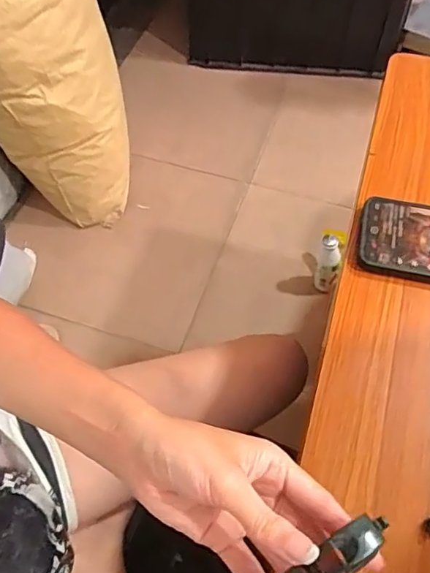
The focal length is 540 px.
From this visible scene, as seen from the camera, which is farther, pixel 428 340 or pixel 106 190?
pixel 106 190

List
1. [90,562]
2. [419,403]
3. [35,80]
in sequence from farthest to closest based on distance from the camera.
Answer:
[35,80], [90,562], [419,403]

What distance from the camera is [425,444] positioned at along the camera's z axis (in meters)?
0.396

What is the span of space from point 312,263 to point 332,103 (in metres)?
0.651

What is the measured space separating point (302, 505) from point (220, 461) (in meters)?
0.051

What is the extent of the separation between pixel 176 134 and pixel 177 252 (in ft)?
1.371

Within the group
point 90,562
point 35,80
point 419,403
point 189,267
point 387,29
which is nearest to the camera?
point 419,403

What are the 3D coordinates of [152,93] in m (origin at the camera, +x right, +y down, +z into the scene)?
(-0.181, -0.564, 1.575)

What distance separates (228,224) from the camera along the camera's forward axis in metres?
1.339

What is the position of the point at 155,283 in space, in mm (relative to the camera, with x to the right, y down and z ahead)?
(-138, -8, 1253)

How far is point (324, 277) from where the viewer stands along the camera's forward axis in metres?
1.165

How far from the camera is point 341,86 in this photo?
5.401ft

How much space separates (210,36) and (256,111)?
555 mm

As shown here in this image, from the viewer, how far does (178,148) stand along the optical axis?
4.818 ft

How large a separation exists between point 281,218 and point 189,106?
18.98 inches

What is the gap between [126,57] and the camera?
5.460 ft

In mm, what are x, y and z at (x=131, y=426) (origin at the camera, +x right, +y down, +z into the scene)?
(-46, 78, 296)

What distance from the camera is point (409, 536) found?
361 mm

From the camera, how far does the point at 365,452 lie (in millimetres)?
395

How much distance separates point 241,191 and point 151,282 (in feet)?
1.171

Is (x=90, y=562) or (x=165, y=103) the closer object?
(x=90, y=562)

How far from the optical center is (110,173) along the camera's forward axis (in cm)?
124.6

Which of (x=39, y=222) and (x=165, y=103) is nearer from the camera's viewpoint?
(x=39, y=222)
